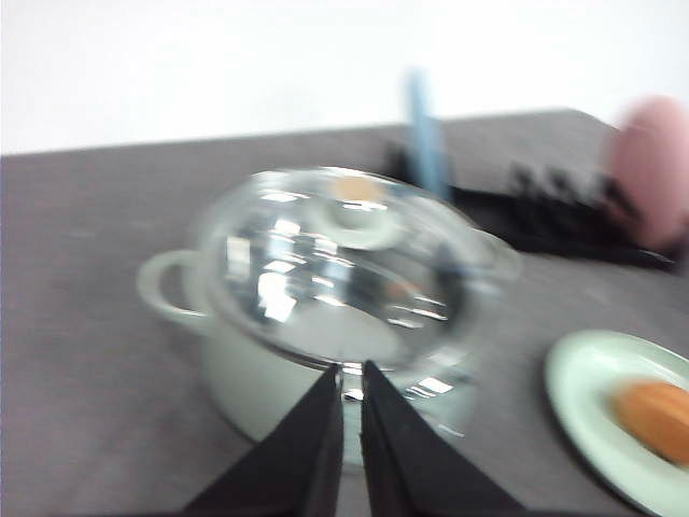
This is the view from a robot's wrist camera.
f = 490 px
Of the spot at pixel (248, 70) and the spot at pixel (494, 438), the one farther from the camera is the spot at pixel (248, 70).
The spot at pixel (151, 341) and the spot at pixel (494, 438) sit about 33.3 cm from each other.
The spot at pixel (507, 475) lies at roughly 41.5 cm from the camera.
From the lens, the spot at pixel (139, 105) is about 71.6 cm away.
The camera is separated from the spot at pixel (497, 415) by 46.1 cm.
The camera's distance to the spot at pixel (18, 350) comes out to 44.4 cm.
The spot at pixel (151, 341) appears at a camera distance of 47.2 cm.
